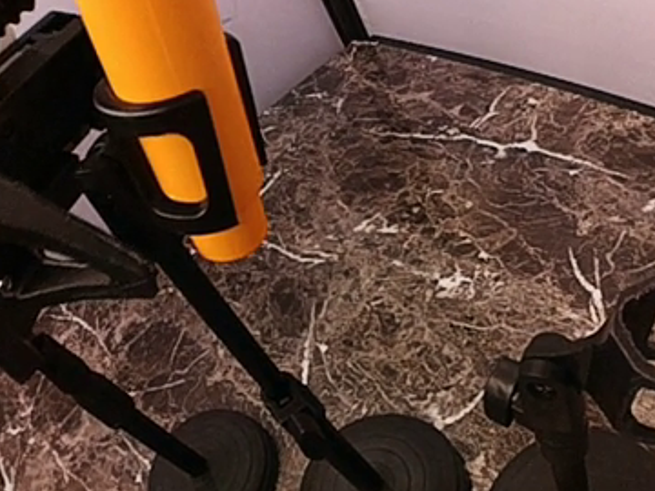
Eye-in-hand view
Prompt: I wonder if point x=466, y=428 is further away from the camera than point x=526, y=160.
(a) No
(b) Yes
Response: (a) No

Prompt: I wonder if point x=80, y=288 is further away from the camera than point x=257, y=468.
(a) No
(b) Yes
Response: (a) No

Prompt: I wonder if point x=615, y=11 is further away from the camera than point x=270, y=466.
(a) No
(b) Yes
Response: (b) Yes

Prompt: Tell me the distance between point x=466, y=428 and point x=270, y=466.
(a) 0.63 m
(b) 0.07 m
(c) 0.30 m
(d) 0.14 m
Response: (d) 0.14 m

